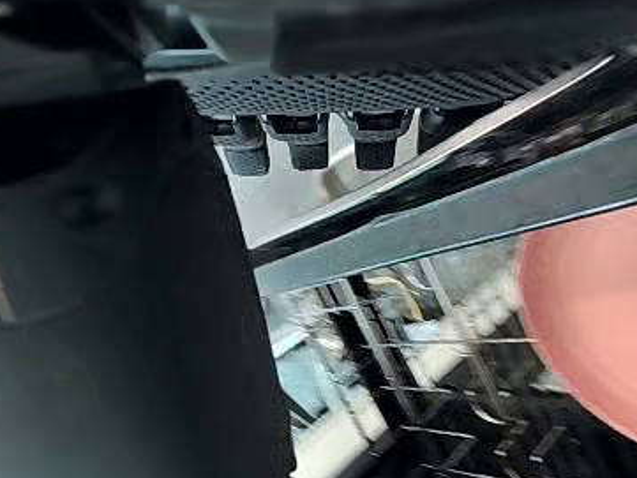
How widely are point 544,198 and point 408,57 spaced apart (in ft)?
0.23

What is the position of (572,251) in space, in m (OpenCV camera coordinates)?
(0.148, 0.007, 0.307)

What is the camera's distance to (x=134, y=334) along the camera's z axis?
53 mm

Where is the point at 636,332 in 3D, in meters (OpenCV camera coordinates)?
(0.187, 0.055, 0.306)

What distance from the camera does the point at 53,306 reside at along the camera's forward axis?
0.161 ft

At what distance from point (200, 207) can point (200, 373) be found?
1.8 cm

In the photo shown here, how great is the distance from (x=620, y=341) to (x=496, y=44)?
0.31 metres

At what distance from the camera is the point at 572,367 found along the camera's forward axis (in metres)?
0.32

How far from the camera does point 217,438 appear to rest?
0.06 metres

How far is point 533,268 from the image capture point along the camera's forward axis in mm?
314

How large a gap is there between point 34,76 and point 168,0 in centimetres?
1.5

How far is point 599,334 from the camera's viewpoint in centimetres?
31.8

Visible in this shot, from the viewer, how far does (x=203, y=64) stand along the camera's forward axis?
63 millimetres

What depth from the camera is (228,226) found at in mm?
64

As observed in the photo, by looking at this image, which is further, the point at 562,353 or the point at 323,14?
the point at 562,353

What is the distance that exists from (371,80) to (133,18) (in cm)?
3.5

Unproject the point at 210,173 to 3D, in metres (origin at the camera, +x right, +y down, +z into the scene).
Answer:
(-0.012, -0.007, 0.061)

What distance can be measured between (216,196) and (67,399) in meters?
0.03

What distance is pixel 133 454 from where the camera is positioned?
0.183ft

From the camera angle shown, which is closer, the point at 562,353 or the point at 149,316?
the point at 149,316

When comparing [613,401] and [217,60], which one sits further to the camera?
[613,401]

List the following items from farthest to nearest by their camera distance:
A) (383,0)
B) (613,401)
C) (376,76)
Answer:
(613,401) > (376,76) > (383,0)

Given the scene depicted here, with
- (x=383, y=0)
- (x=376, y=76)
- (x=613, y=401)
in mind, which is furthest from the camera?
(x=613, y=401)
